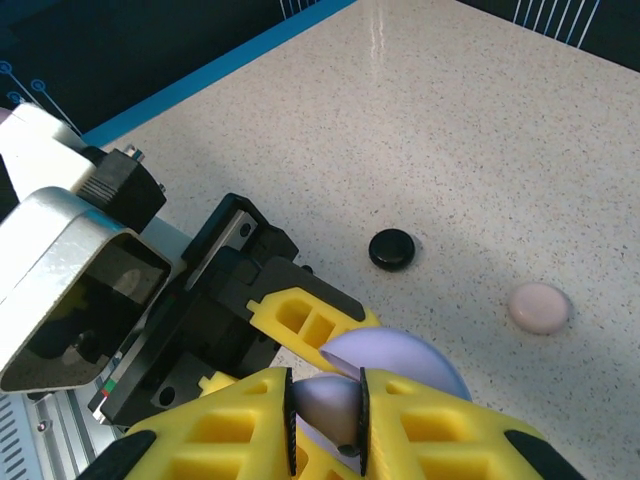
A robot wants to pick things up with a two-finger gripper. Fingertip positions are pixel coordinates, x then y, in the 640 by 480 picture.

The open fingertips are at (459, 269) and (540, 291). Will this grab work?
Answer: No

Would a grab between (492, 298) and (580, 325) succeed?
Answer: Yes

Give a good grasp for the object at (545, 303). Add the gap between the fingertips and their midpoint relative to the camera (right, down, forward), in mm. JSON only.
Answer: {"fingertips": [[501, 287], [573, 335]], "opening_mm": 72, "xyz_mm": [204, 63, 369]}

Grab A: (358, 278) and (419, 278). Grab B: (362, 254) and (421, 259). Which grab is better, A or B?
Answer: B

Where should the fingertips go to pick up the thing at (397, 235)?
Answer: [[360, 253], [424, 253]]

